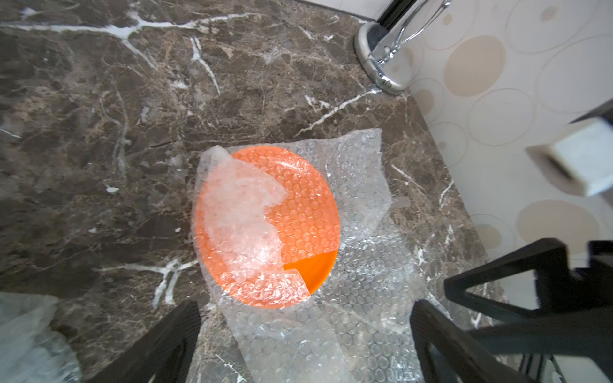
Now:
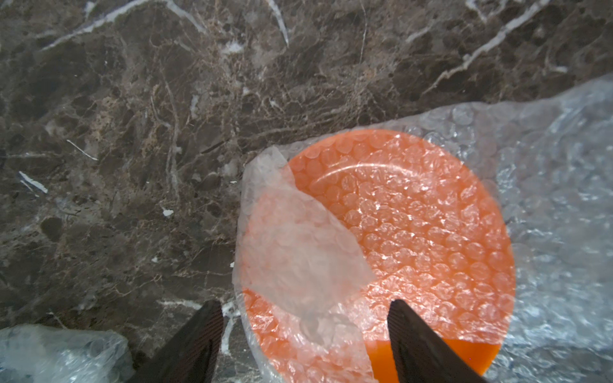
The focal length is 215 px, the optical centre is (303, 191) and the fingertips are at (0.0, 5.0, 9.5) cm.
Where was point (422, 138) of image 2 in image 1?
[296, 152]
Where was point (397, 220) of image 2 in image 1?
[288, 195]
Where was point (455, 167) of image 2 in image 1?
[311, 167]
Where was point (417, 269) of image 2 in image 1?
[299, 221]
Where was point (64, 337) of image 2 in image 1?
out of view
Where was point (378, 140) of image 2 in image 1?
[277, 150]
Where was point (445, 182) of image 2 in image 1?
[308, 174]
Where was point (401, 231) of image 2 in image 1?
[290, 200]
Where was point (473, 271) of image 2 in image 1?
[323, 218]
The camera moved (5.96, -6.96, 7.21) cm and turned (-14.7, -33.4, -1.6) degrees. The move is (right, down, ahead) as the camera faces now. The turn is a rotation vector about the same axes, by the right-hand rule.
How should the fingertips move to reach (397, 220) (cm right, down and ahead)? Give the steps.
Same point in image 1: (288, 195)
Lens distortion: small
With the camera's turn undone = (288, 195) rotated by (14.7, 33.4, 1.6) degrees = (428, 135)
Shift in y = 135 - 220 = -85 px
Pixels from centre = 135 - 191 = -56 px
Depth = (focal length * move down - pixels from centre * move ahead) / shift = (215 * (-6.96) - (-56) * 7.21) / (-85) = (-1496.4 - (-403.76)) / (-85) = -1092.64 / (-85) = 12.9 cm
Right of the camera = (x - centre x) * depth / focal length = (397 - 303) * 12.9 / 215 = 5.6 cm
Down from the camera = (y - centre y) * depth / focal length = (220 - 191) * 12.9 / 215 = 1.7 cm
From the fingertips = (right, down, depth) - fingertips = (5.6, 1.7, 12.9) - (0.0, 5.0, 9.5) = (5.6, -3.3, 3.4) cm
If I closed now, would that point be between the fingertips? no
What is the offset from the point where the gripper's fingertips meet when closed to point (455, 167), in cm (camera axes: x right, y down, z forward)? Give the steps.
Same point in image 1: (311, 167)
Lens distortion: small
With the camera's turn undone = (311, 167) rotated by (14.7, 33.4, 1.6) degrees = (466, 95)
Shift in y = 95 - 167 = -72 px
Pixels from centre = 95 - 191 = -96 px
Depth = (focal length * move down - pixels from centre * move ahead) / shift = (215 * (-6.96) - (-96) * 7.21) / (-72) = (-1496.4 - (-692.16)) / (-72) = -804.24 / (-72) = 11.2 cm
Right of the camera = (x - centre x) * depth / focal length = (455 - 303) * 11.2 / 215 = 7.9 cm
Down from the camera = (y - centre y) * depth / focal length = (167 - 191) * 11.2 / 215 = -1.3 cm
From the fingertips = (right, down, depth) - fingertips = (7.9, -1.3, 11.2) - (0.0, 5.0, 9.5) = (7.9, -6.3, 1.7) cm
If I closed now, would that point be between the fingertips? no
